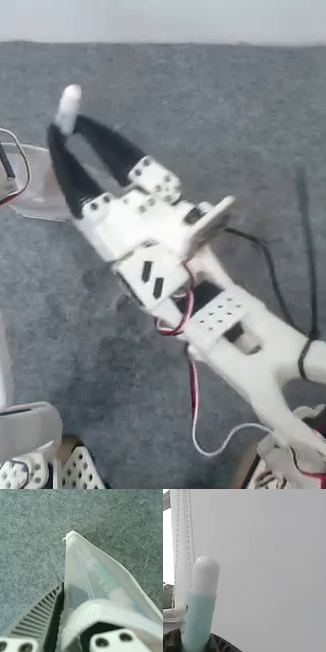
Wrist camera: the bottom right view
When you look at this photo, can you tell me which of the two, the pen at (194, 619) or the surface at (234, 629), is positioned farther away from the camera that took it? I'd go with the surface at (234, 629).
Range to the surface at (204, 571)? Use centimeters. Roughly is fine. About 12 centimeters from the camera.
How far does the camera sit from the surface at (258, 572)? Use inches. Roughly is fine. 21 inches or so.
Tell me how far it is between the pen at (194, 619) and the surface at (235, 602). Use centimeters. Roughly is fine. The distance is about 43 centimeters.
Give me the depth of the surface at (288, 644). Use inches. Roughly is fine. About 18 inches from the camera.
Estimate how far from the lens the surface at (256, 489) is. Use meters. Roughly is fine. Close to 0.55 meters.
